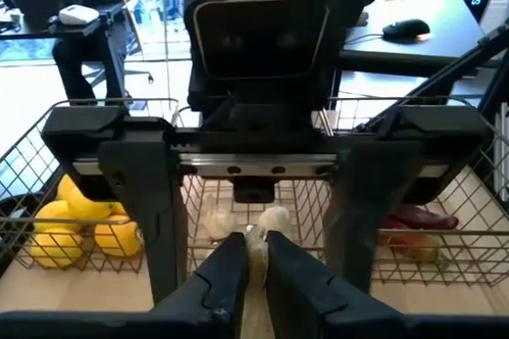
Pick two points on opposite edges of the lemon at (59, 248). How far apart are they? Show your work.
Real span ≈ 6.7 cm
Endpoints: (30, 248), (80, 248)
Apparent span = 80 - 30 = 50 px
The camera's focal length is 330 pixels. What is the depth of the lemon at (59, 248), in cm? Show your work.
Depth = focal length * real span / apparent span = 330 * 6.7 / 50 = 44.2 cm
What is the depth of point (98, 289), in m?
0.418
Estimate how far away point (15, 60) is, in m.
3.393
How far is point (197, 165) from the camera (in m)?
0.148
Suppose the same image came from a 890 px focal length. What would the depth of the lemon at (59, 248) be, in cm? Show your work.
Depth = focal length * real span / apparent span = 890 * 6.7 / 50 = 119.3 cm
